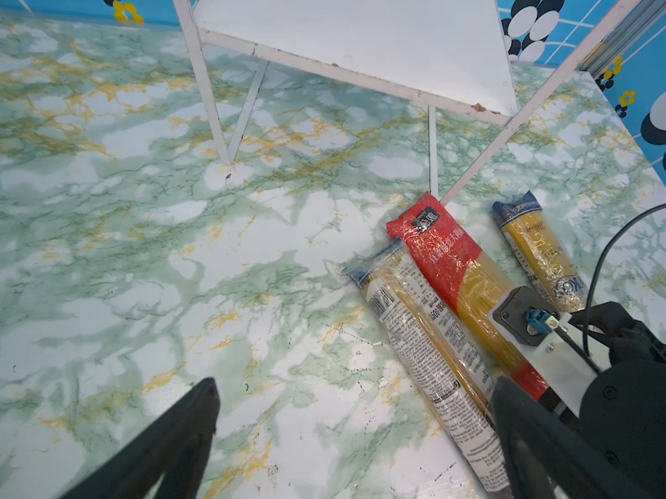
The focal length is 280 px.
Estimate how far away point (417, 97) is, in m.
0.24
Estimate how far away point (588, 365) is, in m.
0.19
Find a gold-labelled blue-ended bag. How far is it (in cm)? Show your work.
Position in the image: (537, 255)
Edges: (521, 265), (559, 243)
Size in pixels = sqrt((559 - 521)**2 + (265 - 243)**2) = 44 px
Physical size ~ 5.5 cm
Depth = focal length * physical size / size in pixels = 280 * 5.5 / 44 = 35.0 cm
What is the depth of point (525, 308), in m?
0.21
